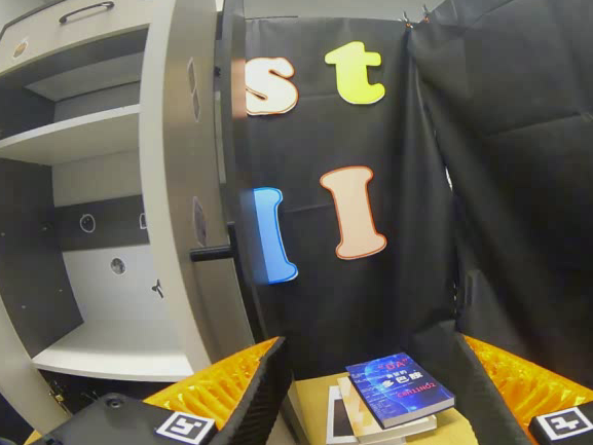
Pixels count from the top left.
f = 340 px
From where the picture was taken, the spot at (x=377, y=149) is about 1014 mm away.
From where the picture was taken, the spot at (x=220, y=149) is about 398 mm away.
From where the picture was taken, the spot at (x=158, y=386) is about 558 mm away.
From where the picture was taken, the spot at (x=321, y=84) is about 984 mm away.
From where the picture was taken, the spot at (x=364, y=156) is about 1006 mm away.
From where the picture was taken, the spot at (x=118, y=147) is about 578 mm away.
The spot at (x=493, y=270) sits 823 mm from the camera.
